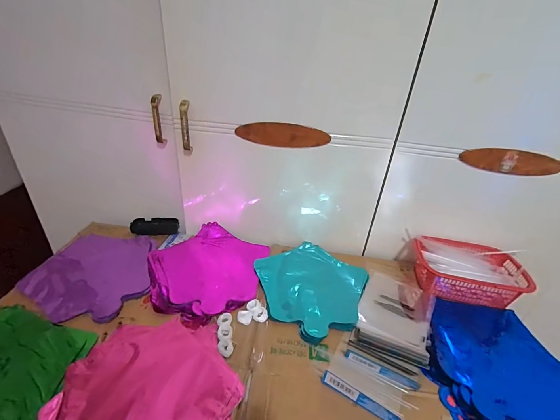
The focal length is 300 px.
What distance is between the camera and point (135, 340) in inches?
19.30

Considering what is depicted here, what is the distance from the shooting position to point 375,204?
696 mm

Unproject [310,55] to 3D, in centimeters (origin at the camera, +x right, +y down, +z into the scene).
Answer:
(6.9, -35.0, 68.0)

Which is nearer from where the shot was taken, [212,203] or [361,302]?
[361,302]

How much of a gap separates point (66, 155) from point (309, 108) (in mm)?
798

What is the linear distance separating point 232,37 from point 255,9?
7.7 cm

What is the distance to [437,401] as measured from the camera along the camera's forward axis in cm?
45.1

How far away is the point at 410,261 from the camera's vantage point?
0.755 metres

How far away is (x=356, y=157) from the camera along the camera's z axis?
2.127ft

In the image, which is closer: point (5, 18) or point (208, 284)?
point (208, 284)

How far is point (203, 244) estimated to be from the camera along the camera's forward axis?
0.737 meters

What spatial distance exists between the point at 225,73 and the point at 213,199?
282 mm

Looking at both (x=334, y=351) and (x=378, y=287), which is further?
(x=378, y=287)

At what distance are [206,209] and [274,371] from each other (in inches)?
16.20

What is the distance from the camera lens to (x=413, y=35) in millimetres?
651

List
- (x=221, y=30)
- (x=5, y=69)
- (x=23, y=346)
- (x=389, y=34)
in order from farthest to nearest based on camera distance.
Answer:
(x=5, y=69), (x=389, y=34), (x=221, y=30), (x=23, y=346)

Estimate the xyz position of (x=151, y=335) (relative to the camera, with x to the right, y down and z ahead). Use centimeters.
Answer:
(-21.3, 20.8, 49.8)

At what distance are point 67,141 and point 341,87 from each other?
86.4 cm

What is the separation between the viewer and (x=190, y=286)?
1.976ft

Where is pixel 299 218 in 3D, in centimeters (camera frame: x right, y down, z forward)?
(4.8, 2.0, 73.3)

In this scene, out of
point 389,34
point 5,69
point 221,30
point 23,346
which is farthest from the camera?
point 5,69

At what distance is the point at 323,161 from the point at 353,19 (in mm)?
320

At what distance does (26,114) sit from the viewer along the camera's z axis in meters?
0.814
